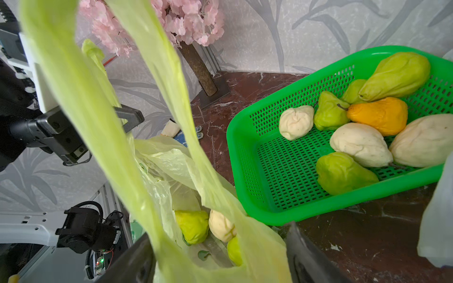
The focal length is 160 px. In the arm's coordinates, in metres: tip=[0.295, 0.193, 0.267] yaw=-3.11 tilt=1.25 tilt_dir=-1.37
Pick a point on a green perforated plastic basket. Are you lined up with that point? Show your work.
Green perforated plastic basket: at (235, 151)
Where the gripper would land, going straight down: (290, 276)
Offset right in the picture ≈ -0.048 m
Offset up in the picture ≈ 0.194 m
Picture right, in the arm's axes = (cos(yaw), sin(yaw)) = (cos(-3.11), sin(-3.11)) = (-1.000, -0.032)
Picture up, in the arm's axes = (-sin(yaw), cos(yaw)) = (0.032, -1.000)
Move = offset right * picture right + offset up * picture up = -0.048 * (-1.000, -0.032) + 0.194 * (0.032, -1.000) = (0.054, -0.192) m
Target = tip + move = (0.295, 0.193) + (0.054, -0.192) = (0.349, 0.001) m
Distance to move = sqrt(0.054^2 + (-0.192)^2) = 0.199 m
Lined up (within 0.02 m)? 0.199 >= 0.02, so no
